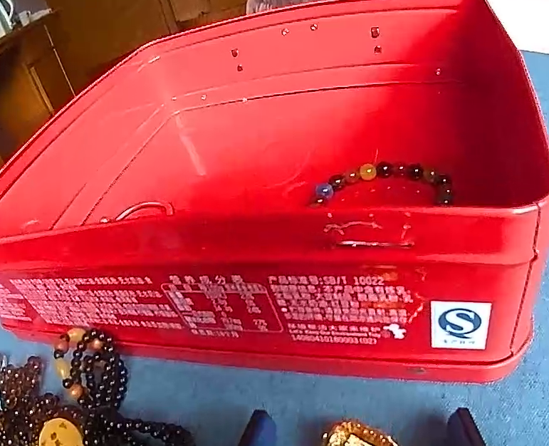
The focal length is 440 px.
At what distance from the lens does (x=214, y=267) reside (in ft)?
0.363

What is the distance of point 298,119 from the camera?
0.276m

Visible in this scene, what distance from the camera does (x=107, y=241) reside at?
116mm

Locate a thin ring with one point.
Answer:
(144, 210)

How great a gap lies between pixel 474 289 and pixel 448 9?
22.0 centimetres

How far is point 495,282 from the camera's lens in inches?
3.42

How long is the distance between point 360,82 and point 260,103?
0.240 ft

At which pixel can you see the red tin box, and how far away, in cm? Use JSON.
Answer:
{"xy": [246, 305], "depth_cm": 11.8}

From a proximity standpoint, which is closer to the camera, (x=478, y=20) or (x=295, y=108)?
(x=478, y=20)

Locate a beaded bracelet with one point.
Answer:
[395,178]

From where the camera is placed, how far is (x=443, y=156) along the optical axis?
20.7cm

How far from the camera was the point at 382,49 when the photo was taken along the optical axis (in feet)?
0.893

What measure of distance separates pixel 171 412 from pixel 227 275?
0.063 meters

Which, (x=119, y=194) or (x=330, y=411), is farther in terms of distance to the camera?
(x=119, y=194)

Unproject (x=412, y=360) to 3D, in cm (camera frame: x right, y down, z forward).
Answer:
(3.9, 3.9, 11.5)

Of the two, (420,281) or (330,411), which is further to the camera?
(330,411)

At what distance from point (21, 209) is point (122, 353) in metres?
0.112

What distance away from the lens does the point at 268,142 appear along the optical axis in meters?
0.264

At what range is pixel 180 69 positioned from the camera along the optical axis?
12.73 inches

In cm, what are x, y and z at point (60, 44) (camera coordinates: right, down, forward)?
(-118.3, -100.6, 203.3)
